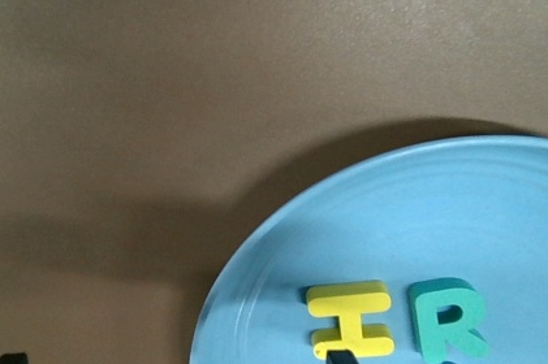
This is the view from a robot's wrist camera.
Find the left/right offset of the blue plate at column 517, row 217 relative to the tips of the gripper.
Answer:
12.2 cm to the right
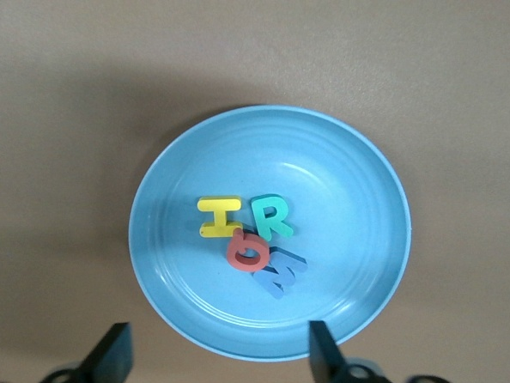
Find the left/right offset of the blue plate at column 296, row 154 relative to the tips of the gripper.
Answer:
4.9 cm to the right
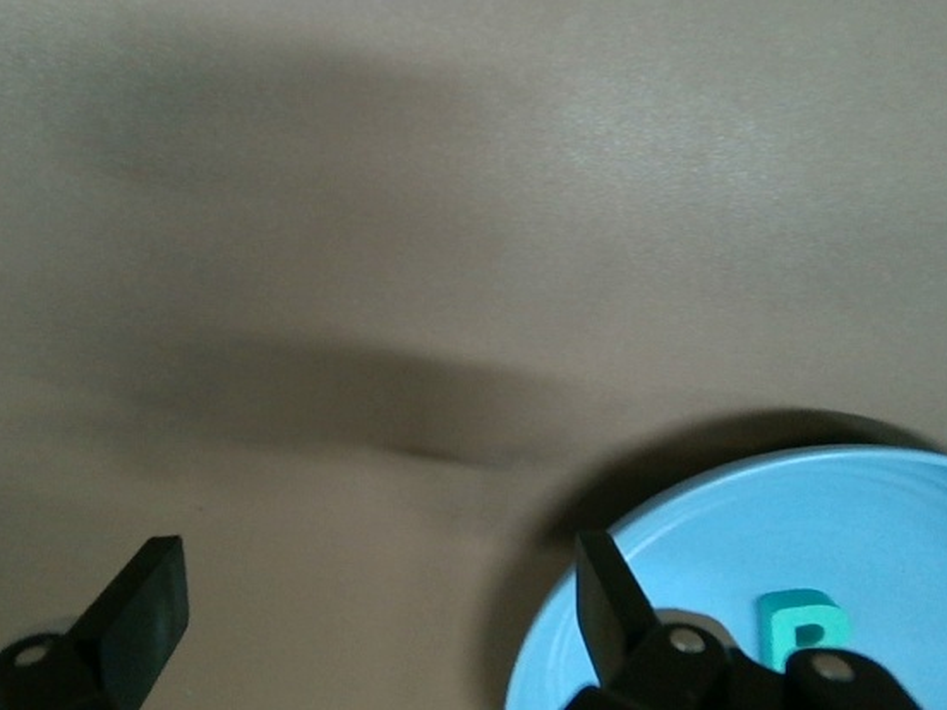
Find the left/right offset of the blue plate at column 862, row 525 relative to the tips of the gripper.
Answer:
15.2 cm to the right
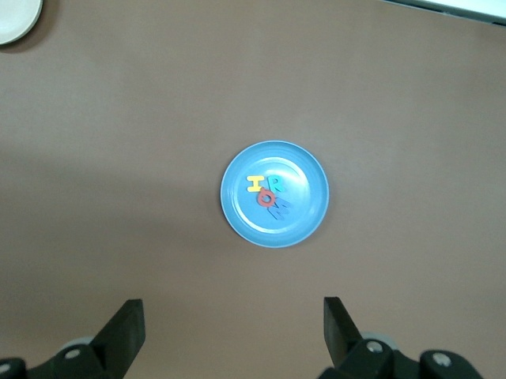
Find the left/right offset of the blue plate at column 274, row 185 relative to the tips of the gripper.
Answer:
5.2 cm to the right
